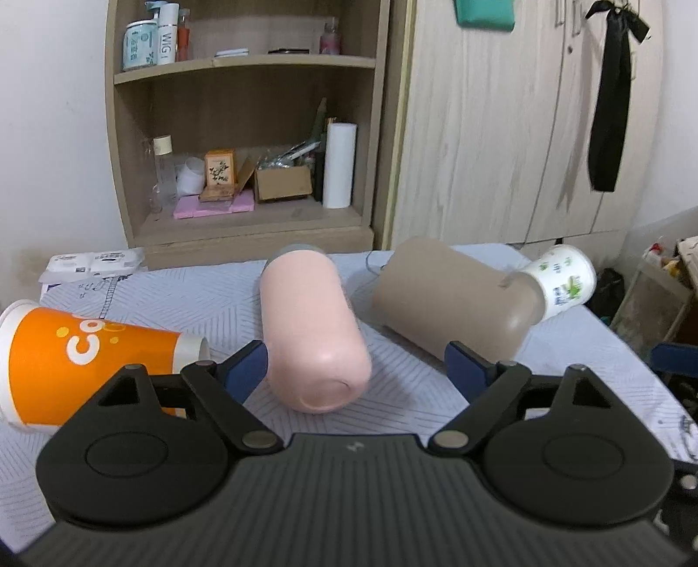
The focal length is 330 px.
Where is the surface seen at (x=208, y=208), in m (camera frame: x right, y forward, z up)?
(-0.303, 0.624, 0.123)

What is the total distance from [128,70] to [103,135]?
0.413m

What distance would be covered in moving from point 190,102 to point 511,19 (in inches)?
28.75

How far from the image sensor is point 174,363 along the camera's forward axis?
136mm

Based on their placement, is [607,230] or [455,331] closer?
[455,331]

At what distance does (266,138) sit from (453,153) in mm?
469

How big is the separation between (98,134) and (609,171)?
4.346 feet

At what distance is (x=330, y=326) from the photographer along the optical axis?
177mm

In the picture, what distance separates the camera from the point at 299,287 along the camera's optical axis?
0.658 ft

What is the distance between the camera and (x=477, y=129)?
547mm

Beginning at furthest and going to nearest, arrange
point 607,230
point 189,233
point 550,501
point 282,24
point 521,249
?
point 607,230 → point 521,249 → point 282,24 → point 189,233 → point 550,501

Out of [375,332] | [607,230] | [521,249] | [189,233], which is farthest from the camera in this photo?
[607,230]

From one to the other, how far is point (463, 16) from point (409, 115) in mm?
218

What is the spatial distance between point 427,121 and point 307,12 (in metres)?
0.455

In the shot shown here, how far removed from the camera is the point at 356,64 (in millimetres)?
494

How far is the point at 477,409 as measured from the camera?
70 millimetres

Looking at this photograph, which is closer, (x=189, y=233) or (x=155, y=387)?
(x=155, y=387)

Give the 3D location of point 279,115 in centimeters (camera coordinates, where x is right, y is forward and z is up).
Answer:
(-18.6, 73.9, 38.3)

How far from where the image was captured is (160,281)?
281 mm

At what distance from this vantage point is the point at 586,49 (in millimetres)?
494

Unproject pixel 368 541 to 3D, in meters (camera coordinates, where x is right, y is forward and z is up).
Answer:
(0.002, 0.035, -0.041)

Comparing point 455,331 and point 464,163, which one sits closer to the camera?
point 455,331

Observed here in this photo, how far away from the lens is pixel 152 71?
390 millimetres
